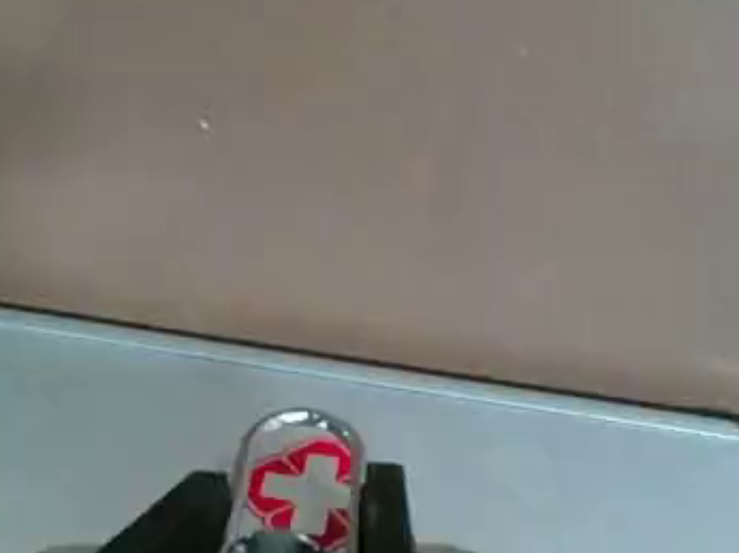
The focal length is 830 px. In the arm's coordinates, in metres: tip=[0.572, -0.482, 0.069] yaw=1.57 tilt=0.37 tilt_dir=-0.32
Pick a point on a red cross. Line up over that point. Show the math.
Red cross: pixel (295, 490)
Spot straight below the gripper: (293, 506)
Offset right in the image ~ -0.002 m
Offset up in the image ~ -0.008 m
Image right, in the arm's axes = (cos(yaw), sin(yaw)) = (cos(1.57), sin(1.57)) = (0.001, 1.000)
Image up, in the arm's axes = (-sin(yaw), cos(yaw)) = (-1.000, 0.001)
Move = offset right * image right + offset up * image up = -0.002 * (0.001, 1.000) + (-0.008) * (-1.000, 0.001) = (0.008, -0.002) m
New position = tip + move = (0.572, -0.482) + (0.008, -0.002) = (0.580, -0.484) m
Length of the move = sqrt(0.008**2 + (-0.002)**2) = 0.008 m
Lined up to begin with (within 0.02 m)? 0.008 < 0.02, so yes
